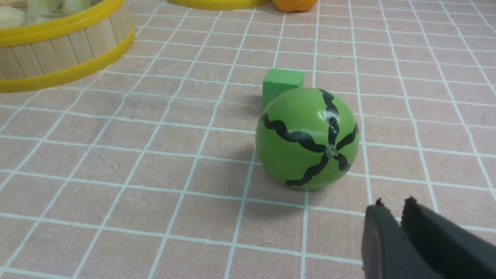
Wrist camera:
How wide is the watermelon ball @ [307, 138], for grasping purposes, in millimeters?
The watermelon ball @ [307, 138]: about 74 millimeters.

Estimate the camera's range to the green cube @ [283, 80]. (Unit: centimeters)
I'd estimate 32.9 centimeters.

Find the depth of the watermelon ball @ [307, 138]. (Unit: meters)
0.235 meters from the camera.

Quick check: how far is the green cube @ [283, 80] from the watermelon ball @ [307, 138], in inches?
About 4.3 inches.

